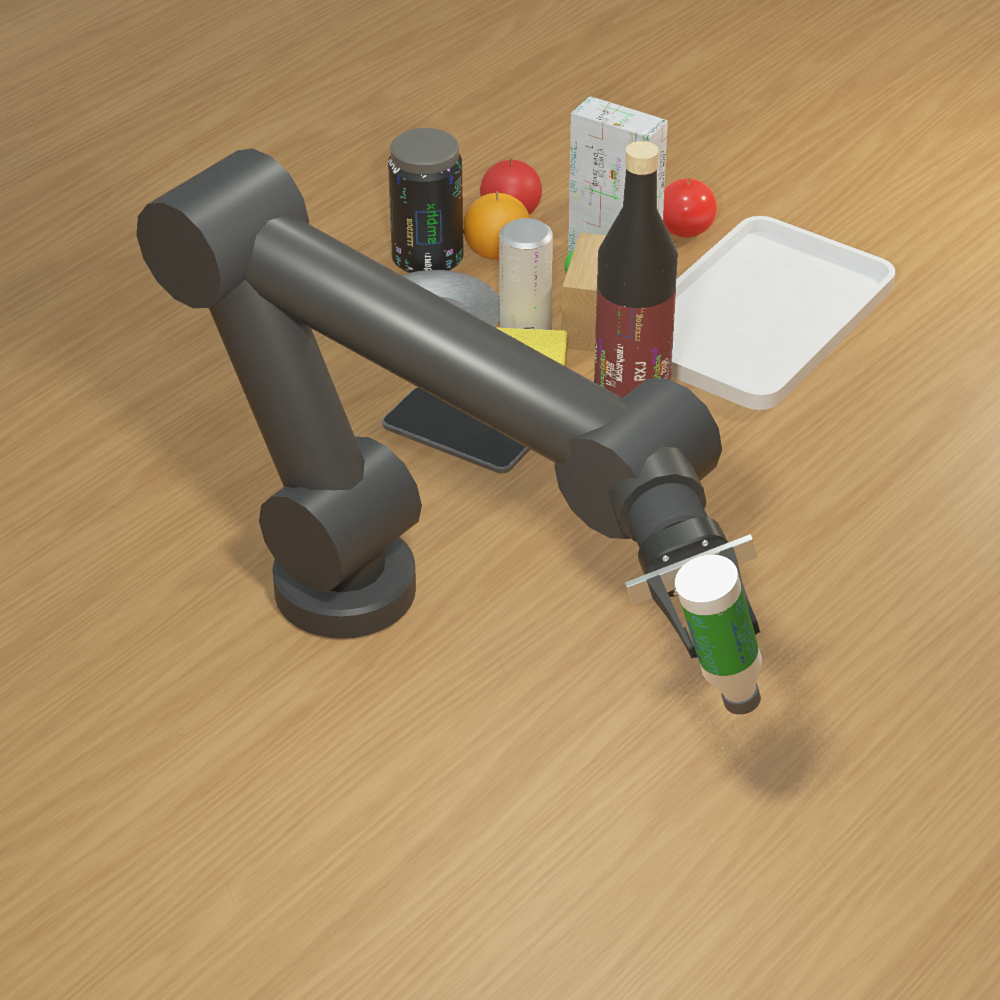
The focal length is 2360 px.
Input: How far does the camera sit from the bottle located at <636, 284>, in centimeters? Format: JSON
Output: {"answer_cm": 222}
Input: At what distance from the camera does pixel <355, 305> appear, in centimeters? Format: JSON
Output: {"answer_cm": 196}
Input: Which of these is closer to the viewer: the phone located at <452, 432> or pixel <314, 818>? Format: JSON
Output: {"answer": "pixel <314, 818>"}
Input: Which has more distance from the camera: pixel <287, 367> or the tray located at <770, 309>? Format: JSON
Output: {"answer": "tray located at <770, 309>"}
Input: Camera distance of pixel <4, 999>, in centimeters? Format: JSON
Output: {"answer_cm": 181}
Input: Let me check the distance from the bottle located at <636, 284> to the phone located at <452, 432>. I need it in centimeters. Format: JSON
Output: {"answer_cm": 24}
